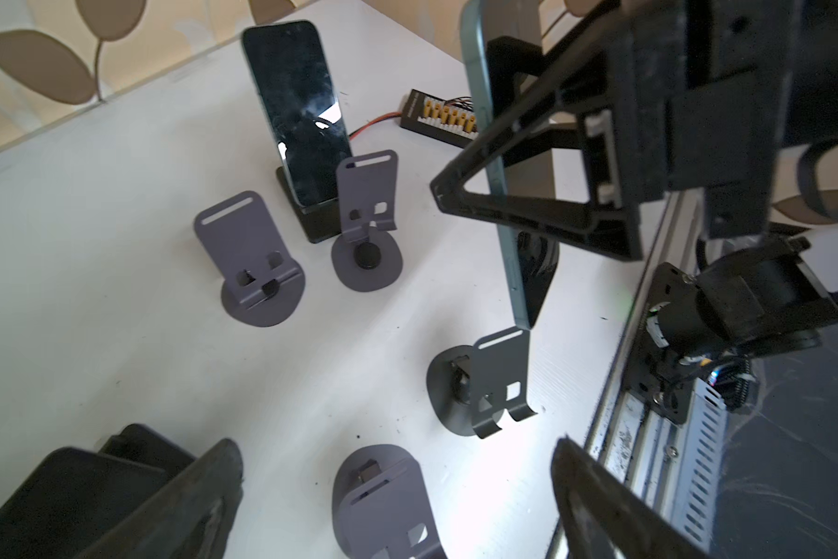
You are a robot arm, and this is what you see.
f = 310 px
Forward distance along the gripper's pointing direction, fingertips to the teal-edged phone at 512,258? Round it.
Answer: 7 cm
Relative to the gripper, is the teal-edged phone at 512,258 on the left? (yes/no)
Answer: no
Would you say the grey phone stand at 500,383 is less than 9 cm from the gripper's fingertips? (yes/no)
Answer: no
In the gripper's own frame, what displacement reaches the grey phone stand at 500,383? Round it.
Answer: right: 9 cm / down: 10 cm / forward: 13 cm
